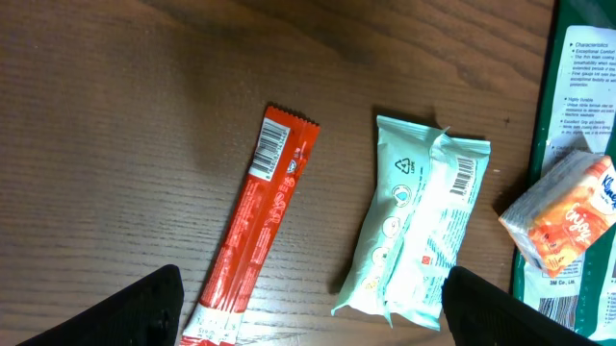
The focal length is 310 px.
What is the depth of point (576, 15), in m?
0.206
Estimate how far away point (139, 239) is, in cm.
18.0
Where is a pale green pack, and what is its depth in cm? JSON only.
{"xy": [433, 164], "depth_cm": 18.4}
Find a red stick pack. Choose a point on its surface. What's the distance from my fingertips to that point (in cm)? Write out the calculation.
Where the fingertips would meet: at (307, 284), depth ~ 9.5 cm
Red stick pack: at (287, 137), depth ~ 18.0 cm
Ahead = object depth - fingertip depth = 18.0 - 9.5 = 8.5 cm
Right of the fingertips ~ -1.2 cm
Down from the fingertips ~ -5.4 cm
Total distance = sqrt(ahead**2 + right**2 + down**2) = sqrt(8.5**2 + (-1.2)**2 + (-5.4)**2) = 10.1 cm
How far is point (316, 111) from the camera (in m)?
0.188
